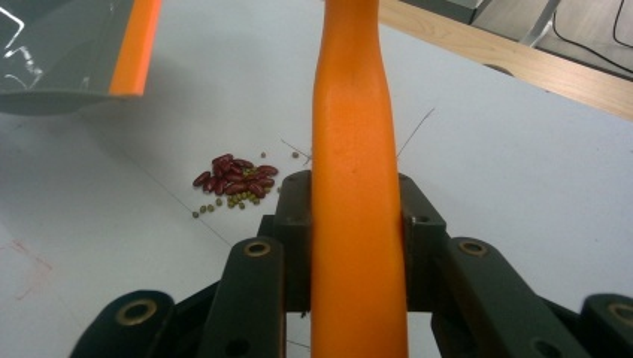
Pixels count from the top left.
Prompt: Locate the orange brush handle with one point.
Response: (351, 148)

